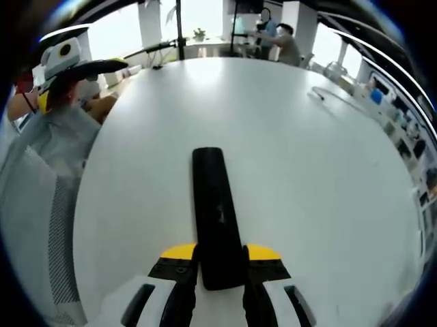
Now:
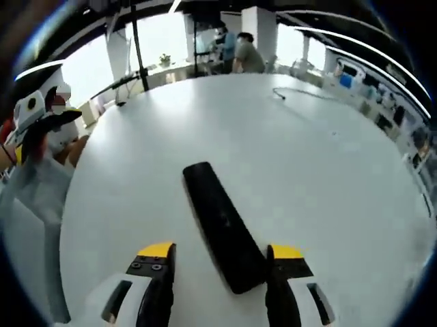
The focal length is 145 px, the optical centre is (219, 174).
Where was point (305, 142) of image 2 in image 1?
[337, 145]
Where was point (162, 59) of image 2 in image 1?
[196, 33]
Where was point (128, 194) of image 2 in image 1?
[170, 157]
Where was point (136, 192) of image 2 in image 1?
[179, 156]
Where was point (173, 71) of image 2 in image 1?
[206, 46]
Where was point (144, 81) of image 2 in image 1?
[181, 50]
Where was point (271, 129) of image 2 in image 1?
[310, 125]
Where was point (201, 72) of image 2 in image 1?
[235, 53]
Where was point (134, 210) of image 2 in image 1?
[176, 175]
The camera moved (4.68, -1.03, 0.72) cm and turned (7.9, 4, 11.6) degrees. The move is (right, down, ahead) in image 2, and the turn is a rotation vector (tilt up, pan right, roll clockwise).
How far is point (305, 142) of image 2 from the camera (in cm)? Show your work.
In image 1: (337, 145)
Lens distortion: too large to triangulate
Depth ≈ 23.1 cm
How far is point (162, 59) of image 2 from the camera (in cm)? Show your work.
In image 1: (196, 33)
Lens distortion: too large to triangulate
Depth ≈ 187.6 cm
